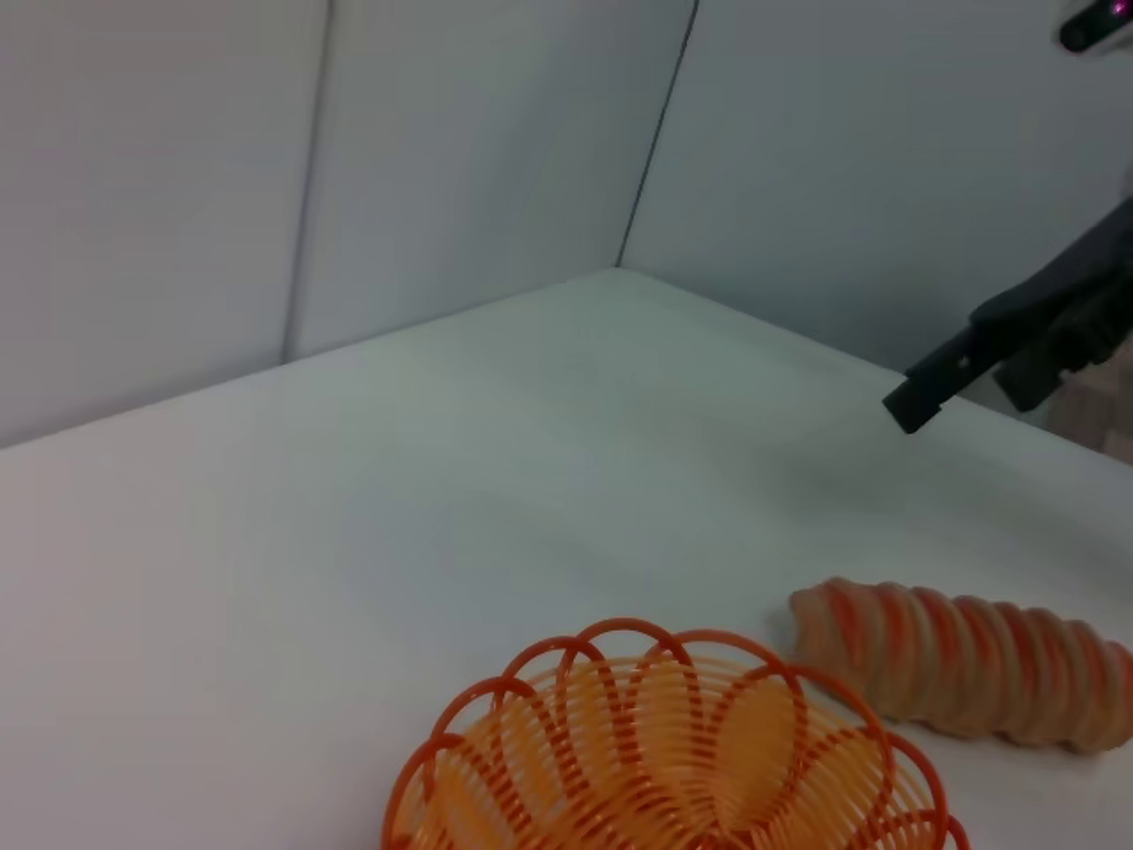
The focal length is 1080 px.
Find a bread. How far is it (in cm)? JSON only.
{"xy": [965, 661], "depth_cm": 38.5}
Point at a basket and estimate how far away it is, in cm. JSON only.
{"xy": [682, 764], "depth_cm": 32.5}
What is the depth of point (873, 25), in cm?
77.0
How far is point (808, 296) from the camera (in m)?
0.847
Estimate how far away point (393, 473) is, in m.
0.479
